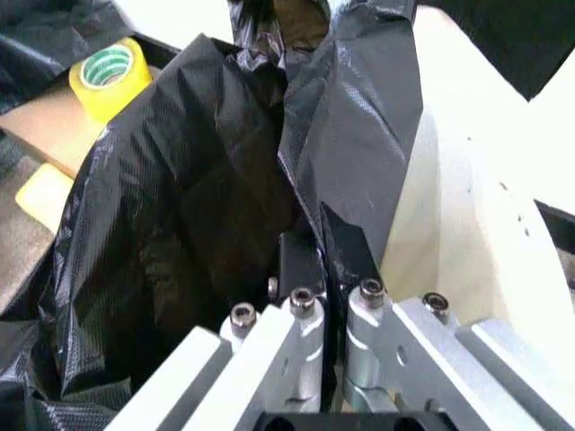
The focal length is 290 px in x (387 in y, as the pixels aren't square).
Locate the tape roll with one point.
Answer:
[112,73]

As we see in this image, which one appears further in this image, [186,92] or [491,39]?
[491,39]

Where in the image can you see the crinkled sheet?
(189,216)

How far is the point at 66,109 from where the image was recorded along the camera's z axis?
502mm

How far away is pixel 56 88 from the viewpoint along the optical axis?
20.52 inches

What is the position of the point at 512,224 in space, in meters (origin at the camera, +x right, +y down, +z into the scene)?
(0.144, 0.004, 0.180)

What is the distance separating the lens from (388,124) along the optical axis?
14.6 cm

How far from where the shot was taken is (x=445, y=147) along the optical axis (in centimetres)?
20.8

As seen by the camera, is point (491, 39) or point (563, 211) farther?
point (563, 211)

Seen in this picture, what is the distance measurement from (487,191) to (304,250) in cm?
15.3

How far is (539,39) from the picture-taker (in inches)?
10.16

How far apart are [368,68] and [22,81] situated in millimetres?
608

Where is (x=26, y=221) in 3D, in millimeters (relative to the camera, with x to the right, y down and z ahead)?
(-420, 7, 478)

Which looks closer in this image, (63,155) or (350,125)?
(350,125)

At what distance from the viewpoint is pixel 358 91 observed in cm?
14.5

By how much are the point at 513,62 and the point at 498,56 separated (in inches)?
0.65

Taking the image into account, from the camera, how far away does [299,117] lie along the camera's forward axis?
0.136m

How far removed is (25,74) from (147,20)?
0.220 m

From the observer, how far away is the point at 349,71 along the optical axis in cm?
14.5
